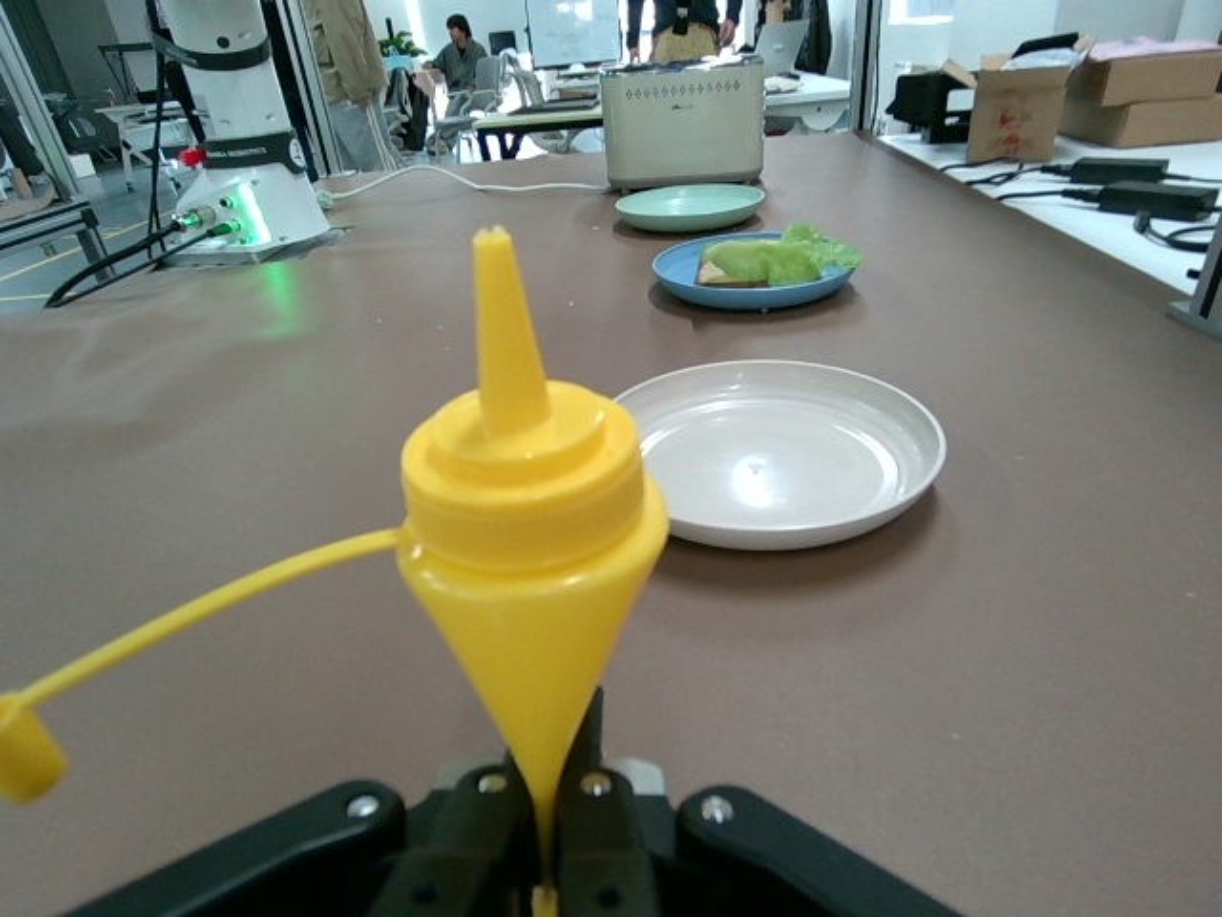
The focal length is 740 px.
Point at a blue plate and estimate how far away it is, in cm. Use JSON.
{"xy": [676, 266], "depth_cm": 75.8}
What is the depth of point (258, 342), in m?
0.705
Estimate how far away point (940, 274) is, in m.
0.729
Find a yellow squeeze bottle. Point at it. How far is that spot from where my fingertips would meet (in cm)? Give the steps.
Where the fingertips would meet: at (567, 731), depth ≈ 16.4 cm
Yellow squeeze bottle: at (537, 514), depth ≈ 10.2 cm
Forward = object depth − fingertip depth = 10.2 − 16.4 = -6.2 cm
Right of the fingertips ≈ 0.0 cm
Down from the fingertips ≈ -5.2 cm
Distance = √(forward² + right² + down²) = √((-6.2)² + 0.0² + (-5.2)²) = 8.1 cm
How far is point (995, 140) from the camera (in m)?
1.220
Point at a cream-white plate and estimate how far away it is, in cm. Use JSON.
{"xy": [770, 453], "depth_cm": 44.0}
